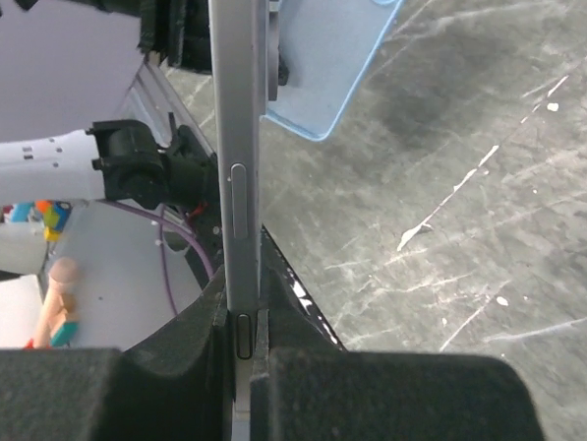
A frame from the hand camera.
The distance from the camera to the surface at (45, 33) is 598 mm.
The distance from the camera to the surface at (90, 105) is 713 mm.
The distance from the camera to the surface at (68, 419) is 29 mm.
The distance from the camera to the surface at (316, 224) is 436 mm.
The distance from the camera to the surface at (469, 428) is 31 mm.
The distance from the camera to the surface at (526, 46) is 327 mm.
